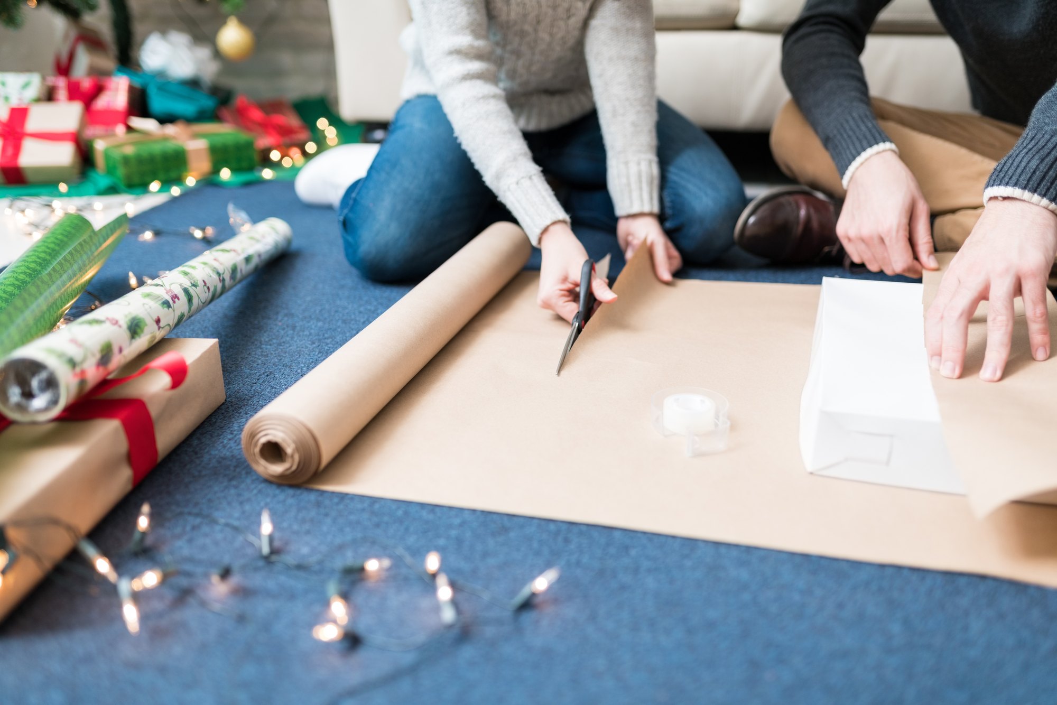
Prompt: For my lab report, what is the width of the brown leather shoe?
Response: Roughly 0.13 meters

Prompt: depth from camera for the green wrapped gift box at x=172, y=152
Response: Roughly 2.56 meters

Prompt: I want to know how far the kraft paper roll at x=379, y=360 is from the camera.
Response: Roughly 1.39 meters

Prompt: Given the white paper bag and the brown leather shoe, return the one farther from the camera.
Response: The brown leather shoe

Prompt: Range to the scissors?
Response: Roughly 1.53 meters

Prompt: In the real world, how long is the green wrapped gift box at x=172, y=152?
Response: Roughly 0.37 meters

